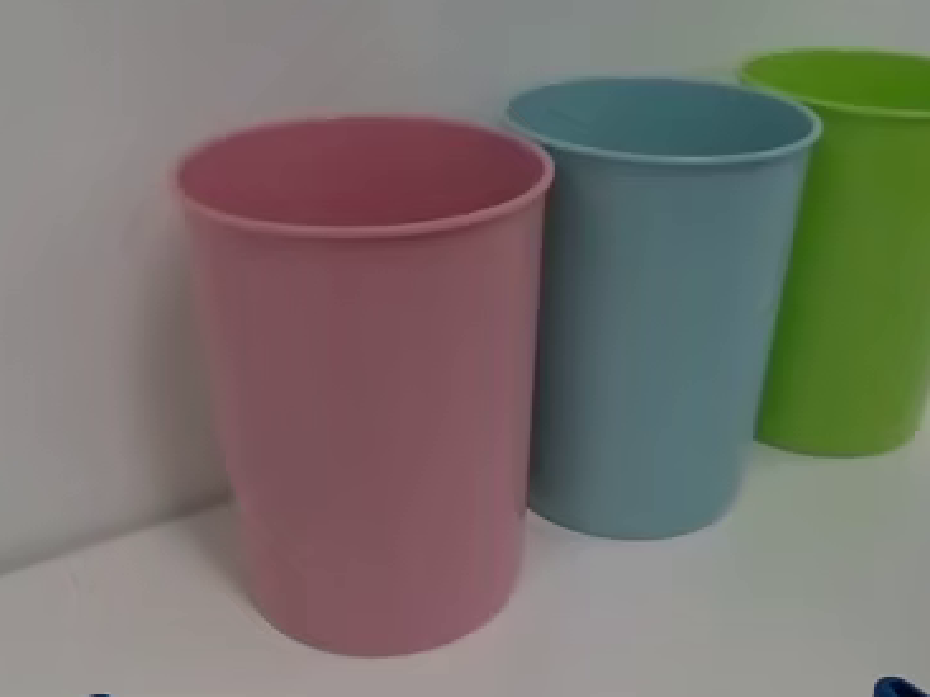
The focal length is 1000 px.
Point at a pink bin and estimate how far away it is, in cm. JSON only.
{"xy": [366, 381], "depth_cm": 40.6}
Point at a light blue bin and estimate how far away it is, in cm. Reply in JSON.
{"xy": [662, 300], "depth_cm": 48.8}
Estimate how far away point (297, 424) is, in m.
0.421
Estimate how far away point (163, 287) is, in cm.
51.5
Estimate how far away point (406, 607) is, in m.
0.478
